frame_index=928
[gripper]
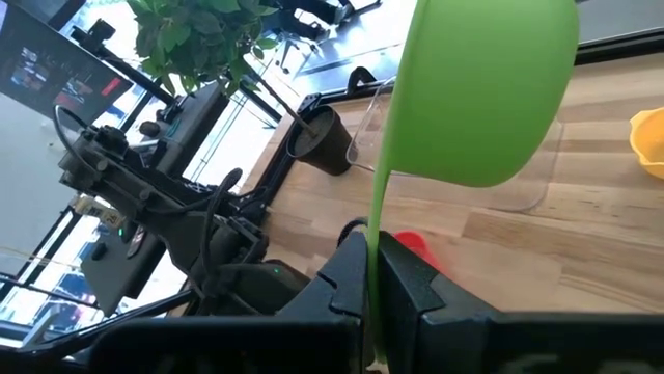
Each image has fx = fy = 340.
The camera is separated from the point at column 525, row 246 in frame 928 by 38 cm.
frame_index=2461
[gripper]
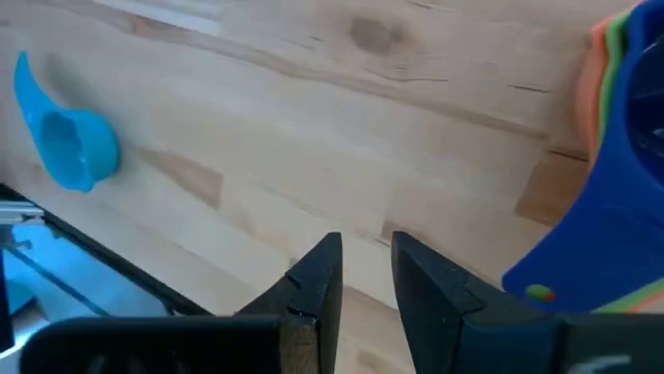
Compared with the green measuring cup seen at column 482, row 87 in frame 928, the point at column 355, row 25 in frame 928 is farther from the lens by 316 cm.
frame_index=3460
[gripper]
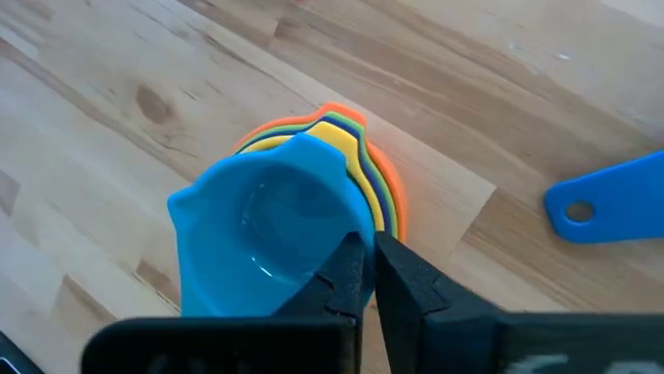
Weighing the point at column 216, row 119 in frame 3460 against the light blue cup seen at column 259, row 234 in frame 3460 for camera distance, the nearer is the light blue cup seen at column 259, row 234 in frame 3460.
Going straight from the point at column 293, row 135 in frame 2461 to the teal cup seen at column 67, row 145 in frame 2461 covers 21 cm.
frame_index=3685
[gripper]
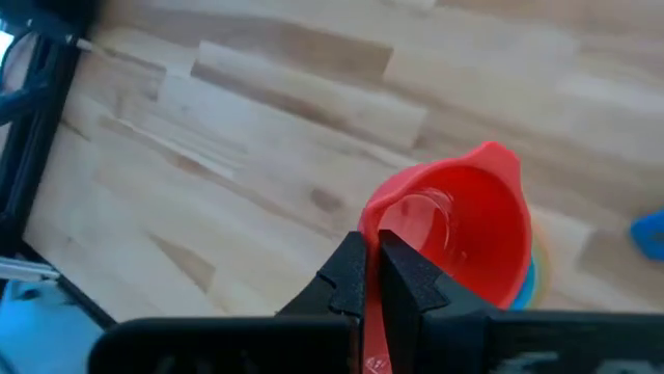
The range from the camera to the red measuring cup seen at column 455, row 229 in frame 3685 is 14 cm.
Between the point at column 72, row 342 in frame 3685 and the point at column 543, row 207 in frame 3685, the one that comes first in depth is the point at column 543, row 207 in frame 3685.
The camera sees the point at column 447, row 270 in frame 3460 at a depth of 18 cm.
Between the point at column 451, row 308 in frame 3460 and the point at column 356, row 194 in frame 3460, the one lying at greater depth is the point at column 356, row 194 in frame 3460.
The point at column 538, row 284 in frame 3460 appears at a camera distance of 16 cm.
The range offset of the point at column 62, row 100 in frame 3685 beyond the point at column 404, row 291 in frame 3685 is 42 cm.
